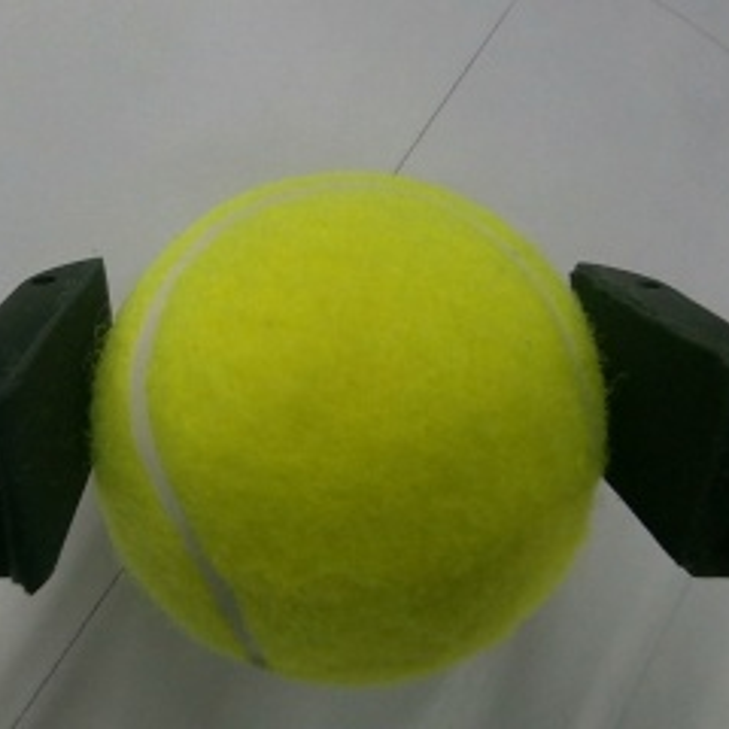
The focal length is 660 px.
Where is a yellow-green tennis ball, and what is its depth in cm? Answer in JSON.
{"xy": [350, 396], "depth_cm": 7.7}
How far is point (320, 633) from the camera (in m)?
0.08
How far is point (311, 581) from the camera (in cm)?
7.8
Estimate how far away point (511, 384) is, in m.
0.08
